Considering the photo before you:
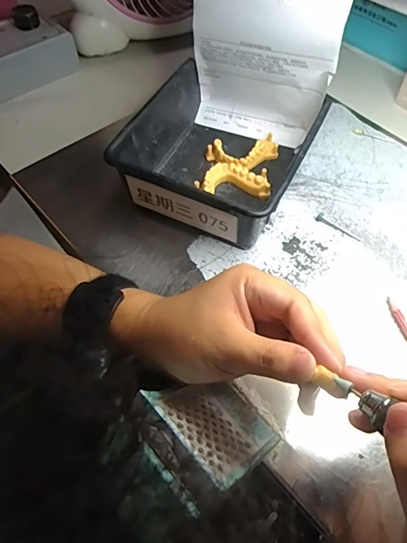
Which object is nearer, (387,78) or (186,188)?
(186,188)

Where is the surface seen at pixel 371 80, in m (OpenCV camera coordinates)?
(0.222, -0.253, 0.543)

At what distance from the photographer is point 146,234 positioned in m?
0.406

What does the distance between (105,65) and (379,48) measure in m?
0.373

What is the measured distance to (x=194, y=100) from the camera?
47.9cm

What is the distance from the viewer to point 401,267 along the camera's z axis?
38.0 cm

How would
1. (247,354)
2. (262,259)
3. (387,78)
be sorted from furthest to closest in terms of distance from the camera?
(387,78)
(262,259)
(247,354)

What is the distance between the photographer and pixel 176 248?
398 mm

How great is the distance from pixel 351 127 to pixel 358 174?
0.263ft

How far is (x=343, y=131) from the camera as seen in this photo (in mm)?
490

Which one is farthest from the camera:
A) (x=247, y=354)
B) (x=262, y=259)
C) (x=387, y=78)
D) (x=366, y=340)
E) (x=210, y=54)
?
(x=387, y=78)

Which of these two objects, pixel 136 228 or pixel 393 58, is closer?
pixel 136 228

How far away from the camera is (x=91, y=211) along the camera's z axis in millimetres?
428

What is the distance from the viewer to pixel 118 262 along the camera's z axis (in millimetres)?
388

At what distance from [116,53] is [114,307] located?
438mm

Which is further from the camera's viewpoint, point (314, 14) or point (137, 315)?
point (314, 14)

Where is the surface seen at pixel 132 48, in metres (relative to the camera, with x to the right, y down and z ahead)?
(-0.097, -0.306, 0.584)

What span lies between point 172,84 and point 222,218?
0.539ft

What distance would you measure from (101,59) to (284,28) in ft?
0.957

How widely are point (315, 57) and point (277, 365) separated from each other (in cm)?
30.8

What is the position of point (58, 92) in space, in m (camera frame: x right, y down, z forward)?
(-0.185, -0.229, 0.546)

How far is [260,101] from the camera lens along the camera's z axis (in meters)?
0.459

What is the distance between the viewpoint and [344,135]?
48.6 cm
